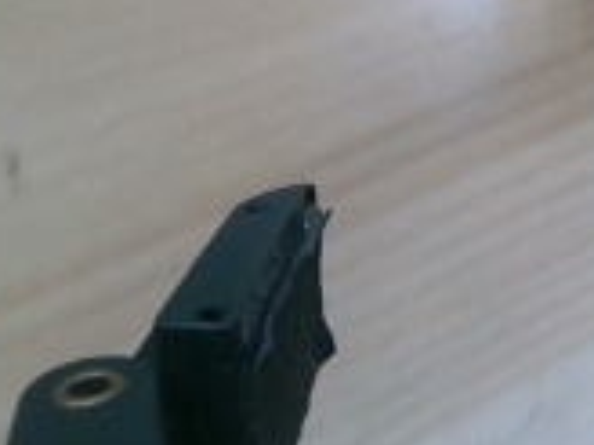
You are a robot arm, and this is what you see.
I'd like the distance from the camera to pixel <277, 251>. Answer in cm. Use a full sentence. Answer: From the lens, pixel <277, 251> is about 8.8 cm away.
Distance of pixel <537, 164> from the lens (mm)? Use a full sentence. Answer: Pixel <537, 164> lies at roughly 199 mm from the camera.
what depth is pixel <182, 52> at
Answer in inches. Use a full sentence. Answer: From the lens, pixel <182, 52> is about 9.4 in away.
